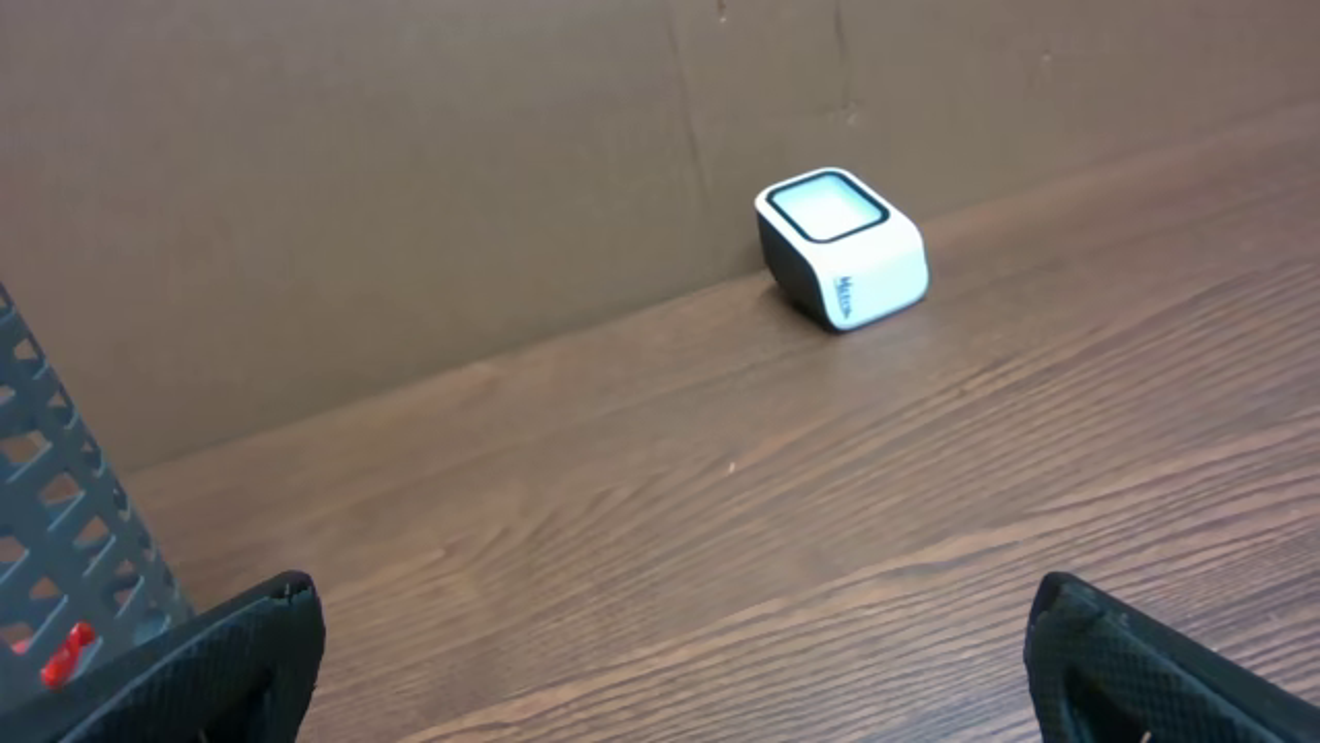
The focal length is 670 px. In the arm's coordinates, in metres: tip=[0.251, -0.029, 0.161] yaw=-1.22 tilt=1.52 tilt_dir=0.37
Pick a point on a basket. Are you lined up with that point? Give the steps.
Basket: pixel (44, 525)
Where the gripper would land, going straight down: below the picture
Offset right in the picture: about -0.233 m
Offset up in the picture: about 0.112 m
Picture right, in the arm's axes = (cos(yaw), sin(yaw)) = (cos(-1.22), sin(-1.22)) = (0.344, -0.939)
Picture up, in the arm's axes = (-sin(yaw), cos(yaw)) = (0.939, 0.344)
Move = offset right * picture right + offset up * picture up = -0.233 * (0.344, -0.939) + 0.112 * (0.939, 0.344) = (0.025, 0.257) m
New position = tip + move = (0.251, -0.029) + (0.025, 0.257) = (0.276, 0.228) m
Length of the move = sqrt(0.025^2 + 0.257^2) = 0.258 m
Lined up (within 0.02 m)? 0.258 >= 0.02, so no
